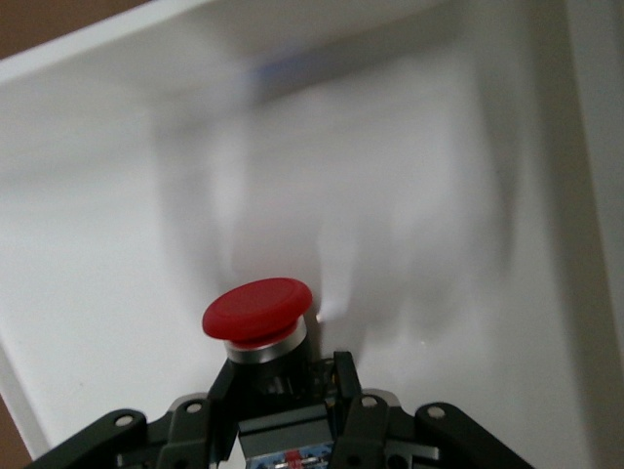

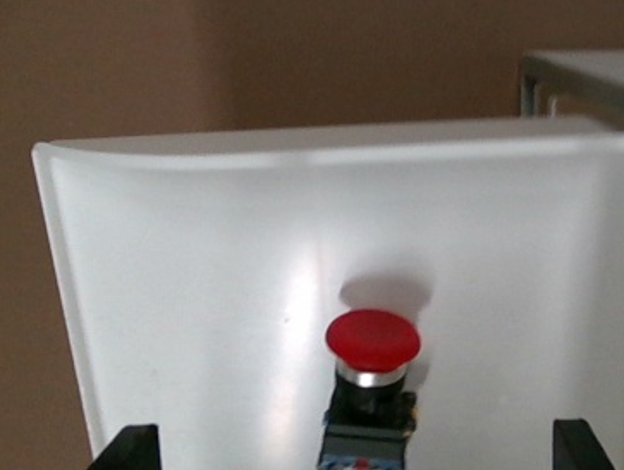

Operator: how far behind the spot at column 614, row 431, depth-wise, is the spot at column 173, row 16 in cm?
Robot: 12.0
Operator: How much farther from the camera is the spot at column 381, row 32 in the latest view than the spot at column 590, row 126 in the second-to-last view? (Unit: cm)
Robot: 25.8
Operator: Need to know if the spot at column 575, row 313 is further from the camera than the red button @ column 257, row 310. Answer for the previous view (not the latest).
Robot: Yes.
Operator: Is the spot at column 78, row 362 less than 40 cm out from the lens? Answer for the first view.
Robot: Yes.
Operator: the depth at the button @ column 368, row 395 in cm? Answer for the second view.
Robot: 27.8
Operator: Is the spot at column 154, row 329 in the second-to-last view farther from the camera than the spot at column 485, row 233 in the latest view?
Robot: No.
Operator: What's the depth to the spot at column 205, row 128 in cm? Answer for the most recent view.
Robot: 42.8
